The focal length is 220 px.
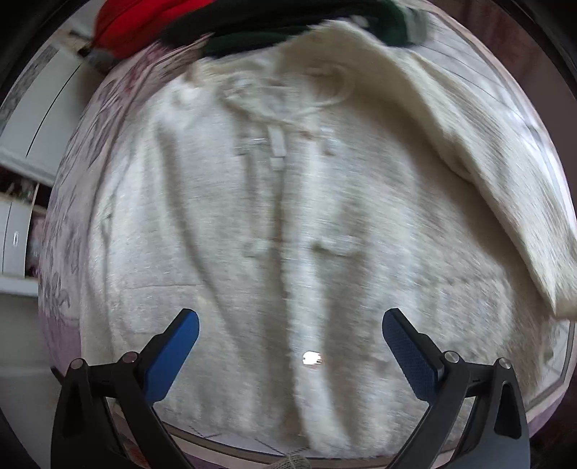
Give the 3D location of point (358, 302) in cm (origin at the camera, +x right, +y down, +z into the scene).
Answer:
(5.6, 5.2, 17.4)

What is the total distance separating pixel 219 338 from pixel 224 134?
0.232 metres

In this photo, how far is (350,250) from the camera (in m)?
0.185

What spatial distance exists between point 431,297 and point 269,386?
16.6 cm

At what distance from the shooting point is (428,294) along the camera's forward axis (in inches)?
6.45

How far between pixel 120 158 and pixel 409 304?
415 millimetres

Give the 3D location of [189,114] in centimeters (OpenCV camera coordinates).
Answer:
(-14.5, -18.0, 25.6)

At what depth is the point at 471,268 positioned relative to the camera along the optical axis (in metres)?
0.159

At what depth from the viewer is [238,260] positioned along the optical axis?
204 mm

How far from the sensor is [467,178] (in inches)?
6.64

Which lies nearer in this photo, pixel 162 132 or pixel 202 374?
pixel 202 374

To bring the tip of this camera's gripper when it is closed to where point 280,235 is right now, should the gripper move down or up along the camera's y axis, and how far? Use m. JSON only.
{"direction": "up", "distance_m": 0.039}

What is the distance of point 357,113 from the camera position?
21.0 cm

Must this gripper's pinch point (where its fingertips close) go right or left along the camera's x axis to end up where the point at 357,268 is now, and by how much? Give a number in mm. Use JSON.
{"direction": "right", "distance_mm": 57}

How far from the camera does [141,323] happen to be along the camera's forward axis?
205 mm

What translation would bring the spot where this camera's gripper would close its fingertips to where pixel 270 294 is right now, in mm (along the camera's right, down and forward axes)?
(-18, 14, 60)

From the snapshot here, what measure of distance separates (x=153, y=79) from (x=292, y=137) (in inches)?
18.42

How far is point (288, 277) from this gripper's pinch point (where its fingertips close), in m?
0.060

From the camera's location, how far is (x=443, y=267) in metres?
0.166

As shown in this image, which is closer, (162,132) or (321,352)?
(321,352)

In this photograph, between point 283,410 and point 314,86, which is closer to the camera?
point 283,410

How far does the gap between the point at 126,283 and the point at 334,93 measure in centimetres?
34.4

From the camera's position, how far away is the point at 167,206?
0.766 feet

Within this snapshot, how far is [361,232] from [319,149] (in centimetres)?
9.4

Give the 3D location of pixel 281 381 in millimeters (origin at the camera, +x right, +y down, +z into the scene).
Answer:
(-9, 127, 169)
